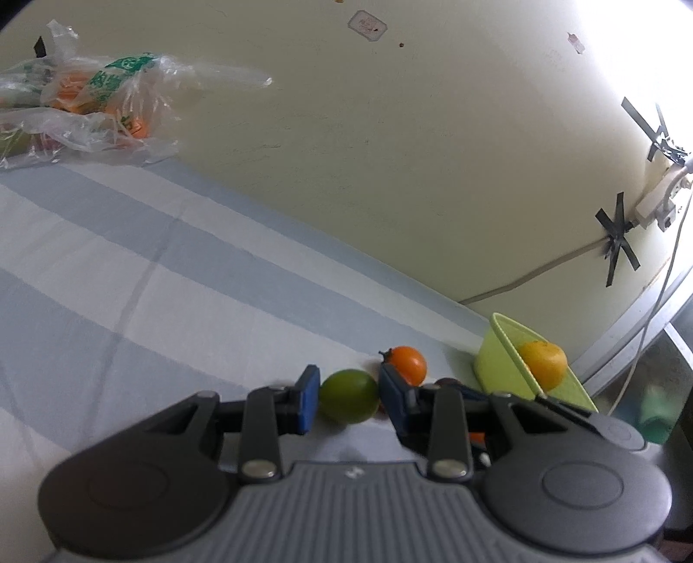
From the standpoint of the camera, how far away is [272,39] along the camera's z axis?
0.224 meters

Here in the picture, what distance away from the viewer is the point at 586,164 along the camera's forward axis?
333mm

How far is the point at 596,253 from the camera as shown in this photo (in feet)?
1.419

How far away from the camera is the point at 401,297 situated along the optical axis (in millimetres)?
342

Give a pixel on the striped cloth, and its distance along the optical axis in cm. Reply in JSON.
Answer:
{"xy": [130, 269], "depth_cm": 15.2}

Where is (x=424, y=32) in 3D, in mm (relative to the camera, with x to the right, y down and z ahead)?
(70, -262, 233)

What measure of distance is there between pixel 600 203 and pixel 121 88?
61.2cm

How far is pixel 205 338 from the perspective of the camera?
15.5 centimetres

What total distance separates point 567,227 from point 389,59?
0.342 meters

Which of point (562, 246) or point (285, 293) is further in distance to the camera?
point (562, 246)

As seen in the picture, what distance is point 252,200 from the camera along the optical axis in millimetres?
315

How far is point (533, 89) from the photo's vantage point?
0.271m

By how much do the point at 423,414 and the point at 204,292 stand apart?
0.142m

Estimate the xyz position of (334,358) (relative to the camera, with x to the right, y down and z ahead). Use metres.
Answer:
(-0.013, 0.038, 0.203)

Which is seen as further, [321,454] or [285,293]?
[285,293]

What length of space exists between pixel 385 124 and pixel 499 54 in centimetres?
15.8

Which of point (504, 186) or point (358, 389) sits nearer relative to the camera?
point (358, 389)

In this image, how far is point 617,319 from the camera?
22.09 inches
